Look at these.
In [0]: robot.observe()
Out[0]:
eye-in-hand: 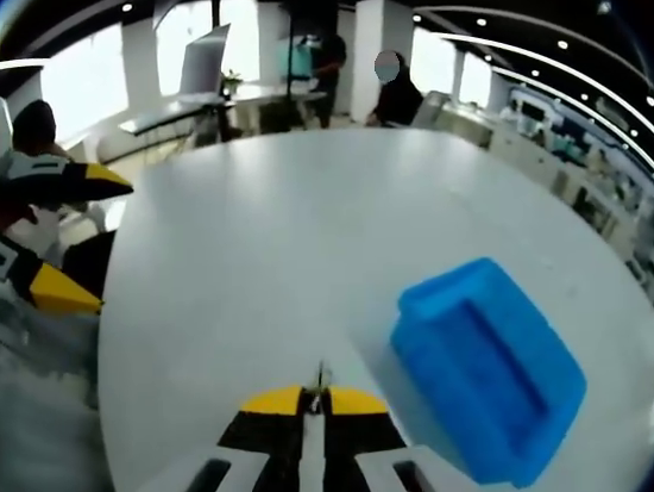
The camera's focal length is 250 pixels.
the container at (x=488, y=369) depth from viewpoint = 173 mm
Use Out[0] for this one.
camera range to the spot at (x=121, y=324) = 179 mm
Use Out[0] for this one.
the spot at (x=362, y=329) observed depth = 208 mm
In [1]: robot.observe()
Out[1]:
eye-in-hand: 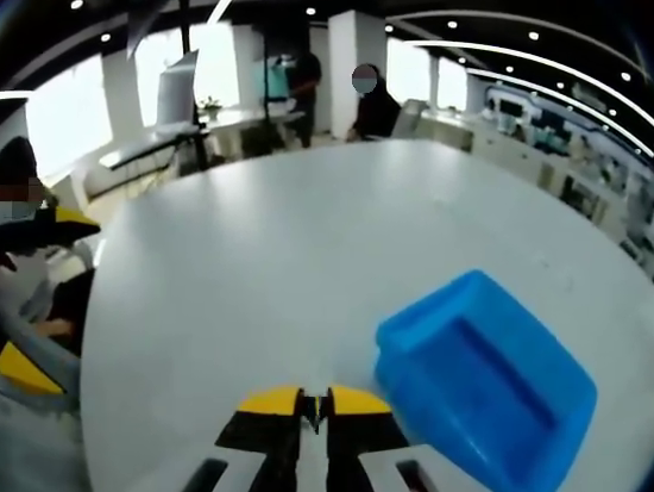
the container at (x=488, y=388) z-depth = 153 mm
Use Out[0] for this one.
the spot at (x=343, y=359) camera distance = 185 mm
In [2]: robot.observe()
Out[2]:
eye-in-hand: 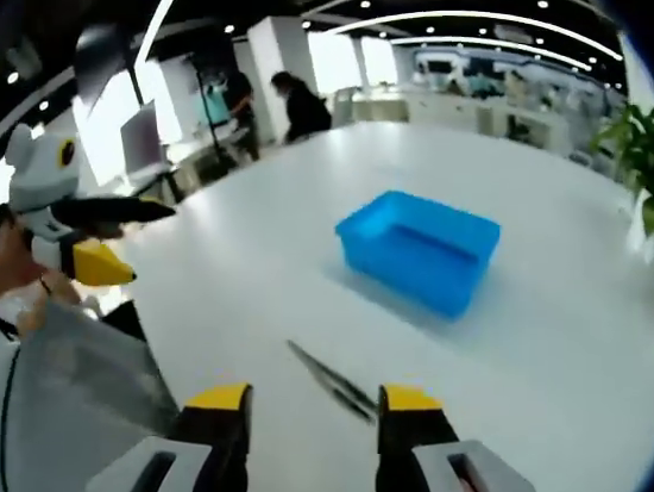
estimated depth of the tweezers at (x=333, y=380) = 200 mm
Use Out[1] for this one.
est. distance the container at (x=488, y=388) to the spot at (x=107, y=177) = 4514 mm
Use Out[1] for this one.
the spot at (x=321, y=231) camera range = 345 mm
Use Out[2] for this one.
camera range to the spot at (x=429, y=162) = 564 mm
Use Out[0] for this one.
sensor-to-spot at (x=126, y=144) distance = 2769 mm
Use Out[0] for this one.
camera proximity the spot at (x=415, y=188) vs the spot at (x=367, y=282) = The spot at (x=367, y=282)
